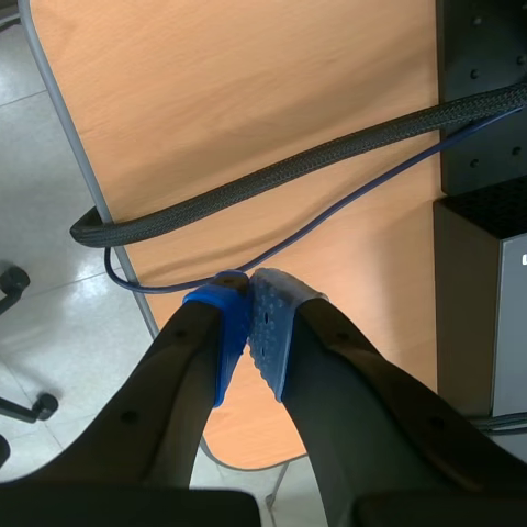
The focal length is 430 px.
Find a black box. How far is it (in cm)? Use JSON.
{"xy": [495, 233], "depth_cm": 26.1}
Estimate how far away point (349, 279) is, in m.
0.34
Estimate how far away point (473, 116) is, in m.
0.26
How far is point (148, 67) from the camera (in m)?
0.26
